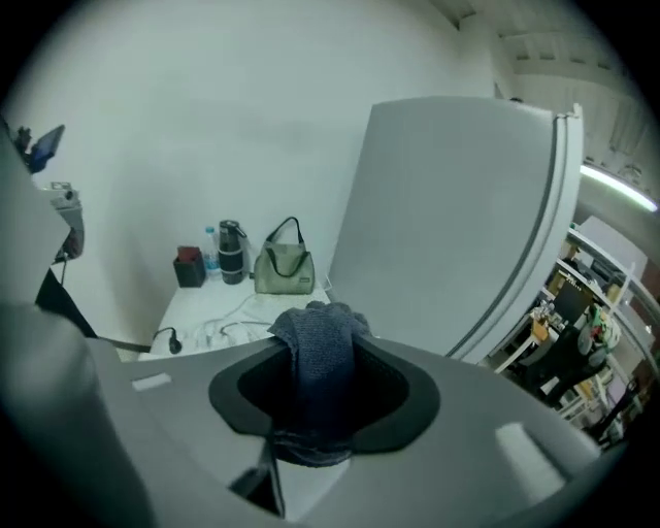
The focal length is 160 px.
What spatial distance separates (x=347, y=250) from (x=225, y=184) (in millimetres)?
497

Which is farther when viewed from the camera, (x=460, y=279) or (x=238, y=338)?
(x=238, y=338)

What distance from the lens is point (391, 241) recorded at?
410 mm

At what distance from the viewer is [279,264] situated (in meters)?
0.525

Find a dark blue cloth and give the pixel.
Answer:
(321,356)

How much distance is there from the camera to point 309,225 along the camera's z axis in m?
0.633

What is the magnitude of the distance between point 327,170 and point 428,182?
0.376 m

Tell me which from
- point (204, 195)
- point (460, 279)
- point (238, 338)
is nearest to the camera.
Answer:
point (460, 279)

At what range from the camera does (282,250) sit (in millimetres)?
544

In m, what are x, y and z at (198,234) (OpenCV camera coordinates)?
(-0.508, -0.100, 0.489)

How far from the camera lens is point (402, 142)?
33.8cm

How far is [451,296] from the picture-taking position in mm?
286

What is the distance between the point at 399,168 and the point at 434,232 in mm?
197

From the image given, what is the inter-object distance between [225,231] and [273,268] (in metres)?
0.210

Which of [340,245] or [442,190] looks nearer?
[442,190]

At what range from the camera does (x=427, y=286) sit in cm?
33.1

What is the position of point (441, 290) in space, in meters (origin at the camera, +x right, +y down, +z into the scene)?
(0.247, 0.066, 0.303)

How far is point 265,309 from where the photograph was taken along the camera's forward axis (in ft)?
1.592
